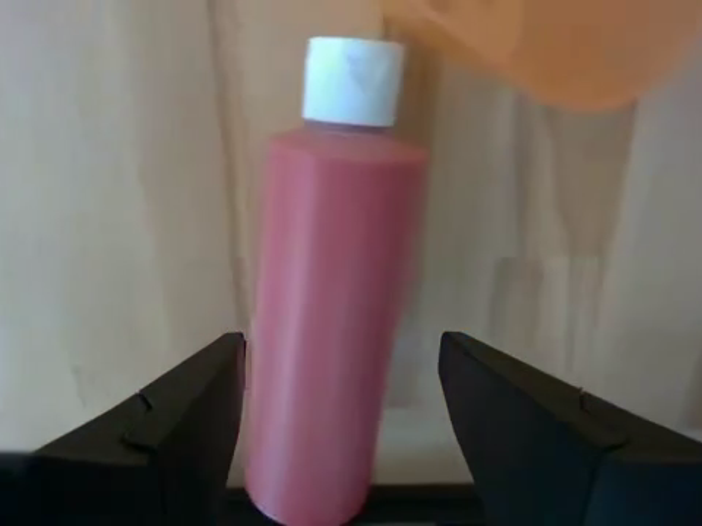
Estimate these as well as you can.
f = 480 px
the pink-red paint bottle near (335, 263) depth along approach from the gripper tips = 3.3 centimetres.
